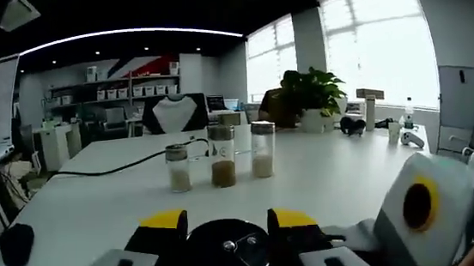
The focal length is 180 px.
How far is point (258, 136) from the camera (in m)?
0.384
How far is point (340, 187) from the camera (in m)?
0.305
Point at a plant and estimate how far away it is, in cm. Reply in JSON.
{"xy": [313, 89], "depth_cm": 89.3}
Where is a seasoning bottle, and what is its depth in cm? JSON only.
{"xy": [220, 134], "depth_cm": 34.5}
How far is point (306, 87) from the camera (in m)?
0.918
